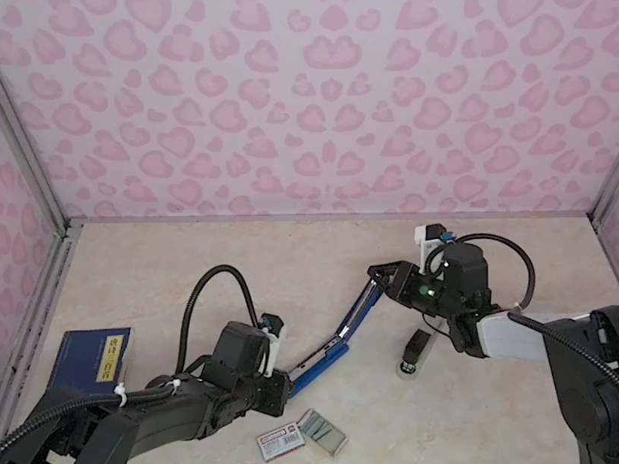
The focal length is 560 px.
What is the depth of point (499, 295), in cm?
110.0
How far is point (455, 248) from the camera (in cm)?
84.7
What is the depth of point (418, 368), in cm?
99.4
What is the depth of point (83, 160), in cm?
114.1
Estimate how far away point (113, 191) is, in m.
1.20
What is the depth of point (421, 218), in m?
1.25
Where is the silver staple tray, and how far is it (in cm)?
(312, 422), 92.7 cm
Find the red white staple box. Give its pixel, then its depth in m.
(274, 444), 0.899 m
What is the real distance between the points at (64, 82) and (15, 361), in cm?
52.1
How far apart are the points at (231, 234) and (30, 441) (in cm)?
76.0
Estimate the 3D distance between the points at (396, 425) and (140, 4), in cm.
80.2
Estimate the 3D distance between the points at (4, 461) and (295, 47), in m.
0.78
